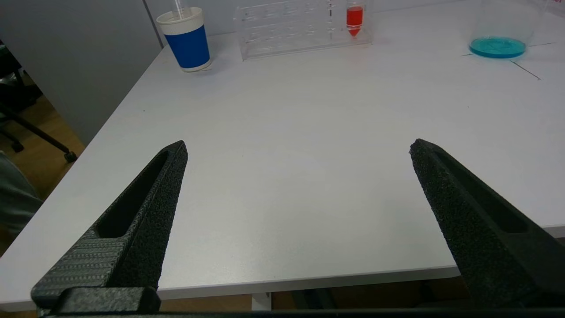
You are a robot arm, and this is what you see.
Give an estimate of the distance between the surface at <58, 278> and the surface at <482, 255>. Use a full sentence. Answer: A straight line from the surface at <58, 278> to the surface at <482, 255> would be 10.6 cm long.
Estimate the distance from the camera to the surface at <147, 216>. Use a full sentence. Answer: The z-distance from the camera to the surface at <147, 216> is 8.3 cm.
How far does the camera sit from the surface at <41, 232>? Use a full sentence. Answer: The depth at the surface at <41, 232> is 28.7 cm.
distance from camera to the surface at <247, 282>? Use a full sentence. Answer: The distance from the camera to the surface at <247, 282> is 21.9 cm.
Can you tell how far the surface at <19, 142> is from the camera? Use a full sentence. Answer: Relative to the camera, the surface at <19, 142> sits at a depth of 209.2 cm.
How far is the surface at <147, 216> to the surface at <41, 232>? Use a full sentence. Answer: The distance of the surface at <147, 216> from the surface at <41, 232> is about 29.4 cm.
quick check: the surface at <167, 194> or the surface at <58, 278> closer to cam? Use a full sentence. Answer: The nearer to the camera, of the surface at <167, 194> and the surface at <58, 278>, is the surface at <58, 278>.
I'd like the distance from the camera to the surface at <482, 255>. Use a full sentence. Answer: As far as I can tell, the surface at <482, 255> is 7.7 cm from the camera.
